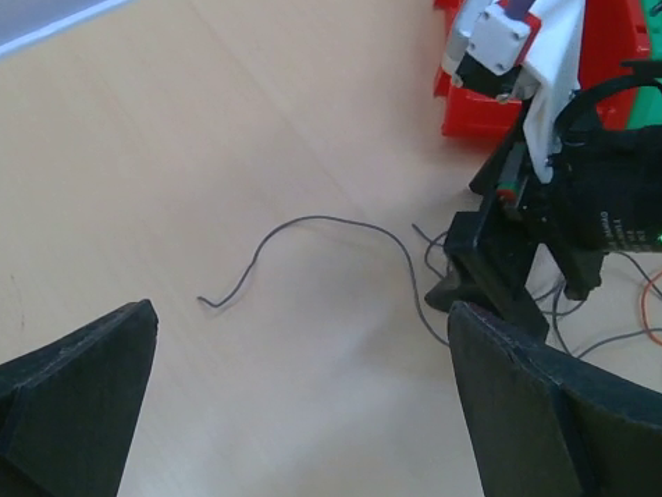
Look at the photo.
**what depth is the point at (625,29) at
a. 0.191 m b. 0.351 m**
b

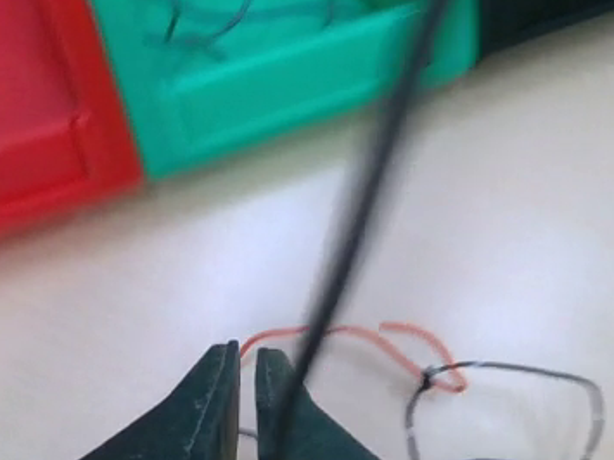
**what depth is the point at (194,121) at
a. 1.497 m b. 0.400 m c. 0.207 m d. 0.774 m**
c

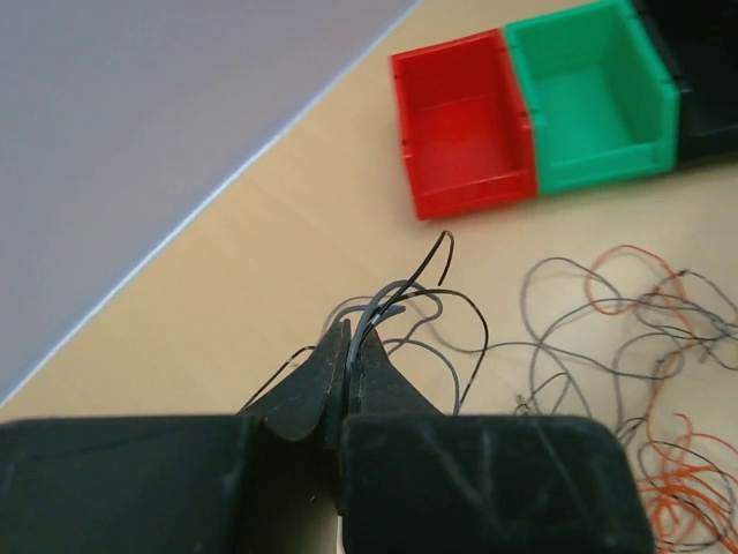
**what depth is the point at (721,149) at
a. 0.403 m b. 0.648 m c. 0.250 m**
a

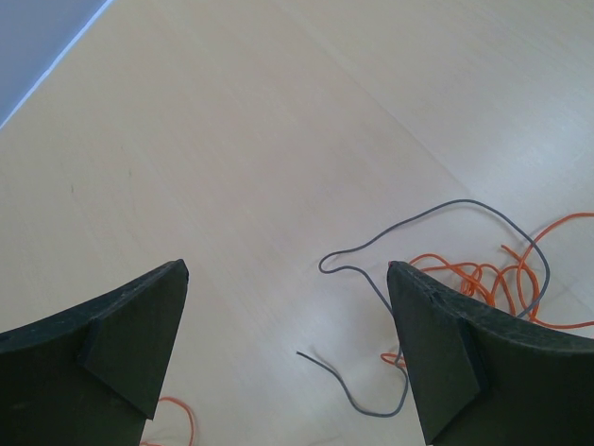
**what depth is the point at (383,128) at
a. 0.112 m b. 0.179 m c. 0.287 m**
c

